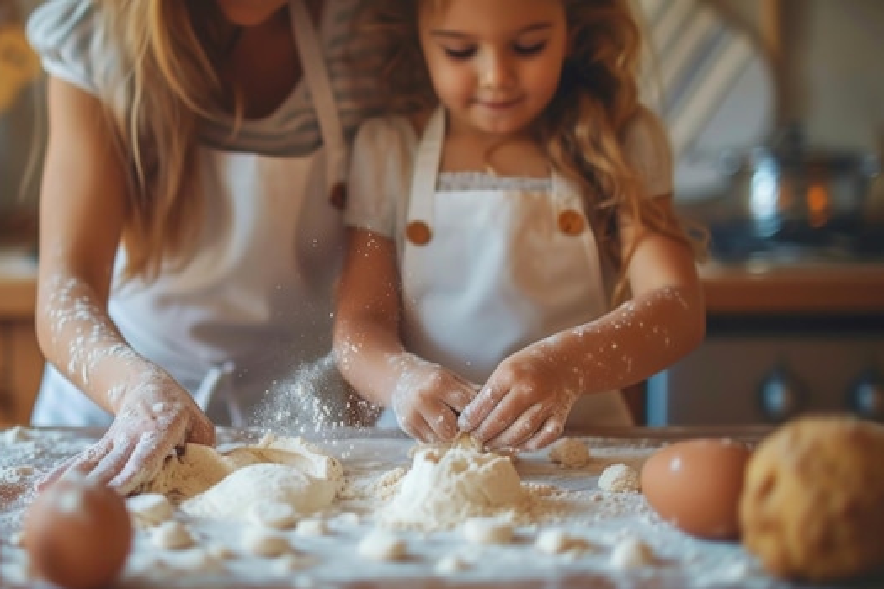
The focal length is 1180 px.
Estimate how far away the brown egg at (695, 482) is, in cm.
66.1
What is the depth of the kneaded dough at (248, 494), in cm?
73.5
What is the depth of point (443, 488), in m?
0.720
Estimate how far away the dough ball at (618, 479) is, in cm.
78.6
